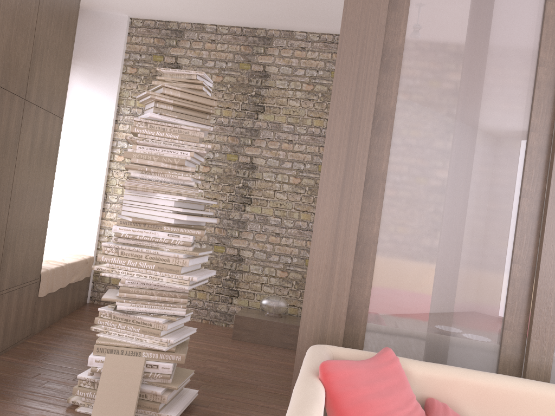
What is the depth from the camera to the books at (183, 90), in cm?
305.1
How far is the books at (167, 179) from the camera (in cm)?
304.6
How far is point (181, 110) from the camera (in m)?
3.050
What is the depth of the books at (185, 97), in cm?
304.6
